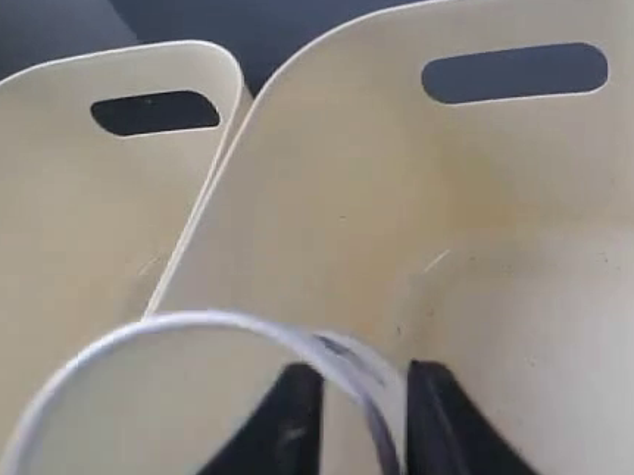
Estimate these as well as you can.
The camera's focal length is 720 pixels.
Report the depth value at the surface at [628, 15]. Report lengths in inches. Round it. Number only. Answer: 10
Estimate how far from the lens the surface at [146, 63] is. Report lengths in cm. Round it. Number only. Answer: 34
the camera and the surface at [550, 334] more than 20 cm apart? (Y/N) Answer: Y
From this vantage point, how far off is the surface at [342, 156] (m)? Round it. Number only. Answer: 0.32
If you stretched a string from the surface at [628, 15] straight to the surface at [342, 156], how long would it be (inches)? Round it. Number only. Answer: 5
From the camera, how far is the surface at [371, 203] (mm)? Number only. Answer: 340
